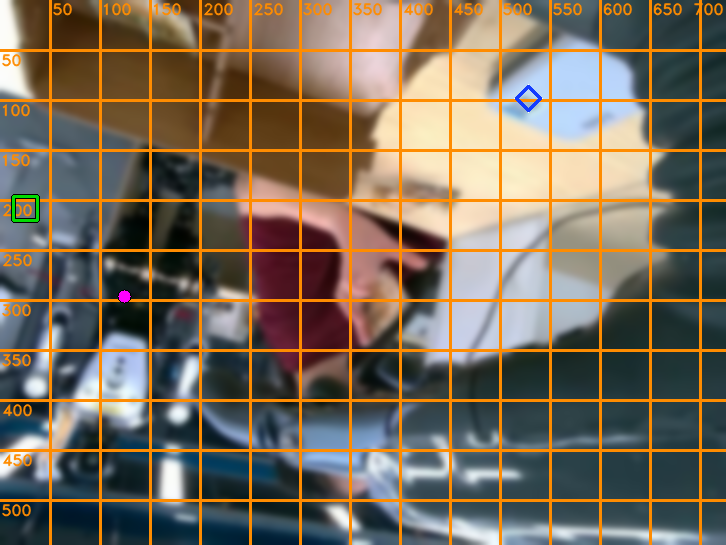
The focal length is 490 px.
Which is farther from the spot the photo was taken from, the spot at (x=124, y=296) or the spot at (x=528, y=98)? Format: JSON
{"answer": "spot at (x=124, y=296)"}
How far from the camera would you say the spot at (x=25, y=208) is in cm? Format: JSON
{"answer_cm": 293.3}
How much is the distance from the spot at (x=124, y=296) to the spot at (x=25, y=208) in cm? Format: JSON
{"answer_cm": 153.0}
